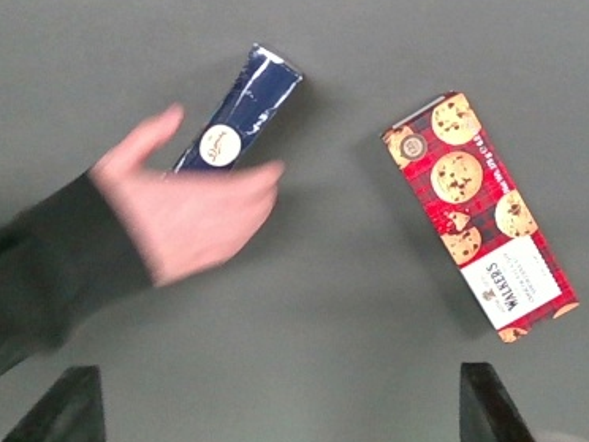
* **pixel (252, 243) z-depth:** 55.6 cm
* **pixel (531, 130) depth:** 52.2 cm
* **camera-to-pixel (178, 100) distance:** 51.0 cm
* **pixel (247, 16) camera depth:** 48.5 cm
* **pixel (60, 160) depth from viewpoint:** 52.6 cm
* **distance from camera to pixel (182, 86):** 50.5 cm
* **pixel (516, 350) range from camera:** 58.5 cm
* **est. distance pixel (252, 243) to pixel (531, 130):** 26.5 cm
